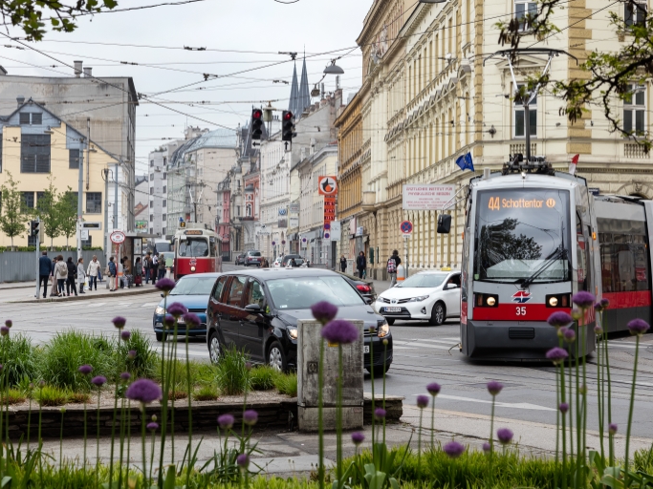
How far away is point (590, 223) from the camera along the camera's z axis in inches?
790

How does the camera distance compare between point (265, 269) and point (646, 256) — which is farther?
point (646, 256)

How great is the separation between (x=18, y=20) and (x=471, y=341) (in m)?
12.8

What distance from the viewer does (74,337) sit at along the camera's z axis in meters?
11.8

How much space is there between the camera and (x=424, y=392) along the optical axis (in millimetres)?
14543

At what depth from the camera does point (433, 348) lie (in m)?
22.3

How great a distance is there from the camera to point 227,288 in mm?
17960

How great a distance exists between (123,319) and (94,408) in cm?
476

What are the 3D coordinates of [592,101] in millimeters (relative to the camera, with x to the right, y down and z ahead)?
(2124, -1142, 8831)

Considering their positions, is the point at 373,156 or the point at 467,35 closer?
the point at 467,35

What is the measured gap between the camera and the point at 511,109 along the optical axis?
46.0 m

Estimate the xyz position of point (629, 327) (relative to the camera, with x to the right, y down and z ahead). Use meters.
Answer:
(1.26, 0.34, 4.58)

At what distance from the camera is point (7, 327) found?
6391 millimetres

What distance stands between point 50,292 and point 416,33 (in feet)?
77.7

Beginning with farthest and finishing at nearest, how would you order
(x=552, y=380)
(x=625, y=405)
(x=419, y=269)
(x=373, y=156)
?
(x=373, y=156), (x=419, y=269), (x=552, y=380), (x=625, y=405)

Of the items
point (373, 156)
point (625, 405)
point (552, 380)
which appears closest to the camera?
point (625, 405)

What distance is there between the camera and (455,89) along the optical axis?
5047 centimetres

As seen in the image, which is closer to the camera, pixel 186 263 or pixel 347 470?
pixel 347 470

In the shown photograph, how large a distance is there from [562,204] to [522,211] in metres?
0.67

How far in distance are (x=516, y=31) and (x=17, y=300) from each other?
131ft

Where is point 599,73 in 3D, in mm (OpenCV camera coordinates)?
(2281, -1432, 9218)

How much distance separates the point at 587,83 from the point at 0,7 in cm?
426

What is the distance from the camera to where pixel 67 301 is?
45.9m
